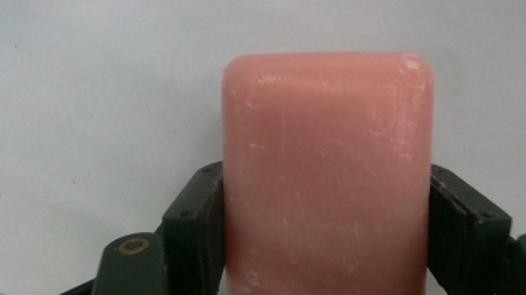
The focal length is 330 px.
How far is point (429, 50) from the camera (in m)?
0.101
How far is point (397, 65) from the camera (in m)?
0.068
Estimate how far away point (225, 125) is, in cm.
7.2
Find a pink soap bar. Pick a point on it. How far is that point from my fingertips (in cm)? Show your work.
Where the fingertips would meet: at (320, 186), depth ≈ 11.2 cm
Pink soap bar: at (327, 111), depth ≈ 6.7 cm
Forward = object depth − fingertip depth = 6.7 − 11.2 = -4.5 cm
Right of the fingertips ≈ -0.2 cm
Down from the fingertips ≈ -1.8 cm
Distance = √(forward² + right² + down²) = √((-4.5)² + (-0.2)² + (-1.8)²) = 4.9 cm
